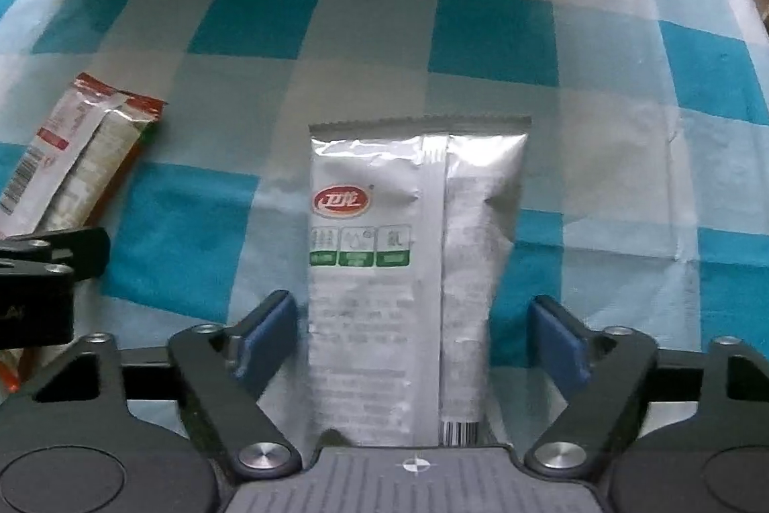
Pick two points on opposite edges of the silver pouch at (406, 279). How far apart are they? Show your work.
Real size ≈ 4.9 cm
Endpoints: (308, 276), (499, 283)
Apparent size = √((499 − 308)² + (283 − 276)²) = 191 px
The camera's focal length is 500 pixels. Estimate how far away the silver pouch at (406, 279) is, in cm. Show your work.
Depth = focal length × real size / apparent size = 500 × 4.9 / 191 = 12.8 cm
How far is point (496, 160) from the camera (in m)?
0.132
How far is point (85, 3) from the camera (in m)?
0.223
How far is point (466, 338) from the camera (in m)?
0.118
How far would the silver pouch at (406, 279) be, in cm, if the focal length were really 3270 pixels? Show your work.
Depth = focal length × real size / apparent size = 3270 × 4.9 / 191 = 83.9 cm
